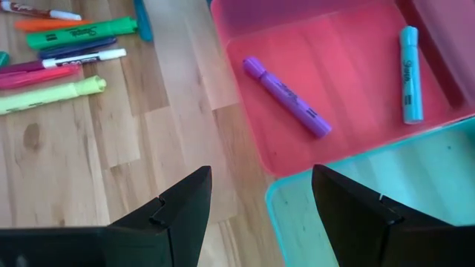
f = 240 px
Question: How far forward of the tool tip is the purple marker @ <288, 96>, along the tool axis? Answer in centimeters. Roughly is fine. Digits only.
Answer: 17

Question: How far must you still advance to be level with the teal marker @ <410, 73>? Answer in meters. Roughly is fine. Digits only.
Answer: 0.18

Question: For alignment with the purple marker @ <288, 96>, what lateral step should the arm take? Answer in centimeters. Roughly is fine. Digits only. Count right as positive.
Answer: 4

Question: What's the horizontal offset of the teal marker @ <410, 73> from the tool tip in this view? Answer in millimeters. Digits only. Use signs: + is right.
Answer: 182

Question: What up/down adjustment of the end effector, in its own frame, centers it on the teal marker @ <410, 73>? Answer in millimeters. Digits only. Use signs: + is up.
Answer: 24

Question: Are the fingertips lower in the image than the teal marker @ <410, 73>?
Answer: yes

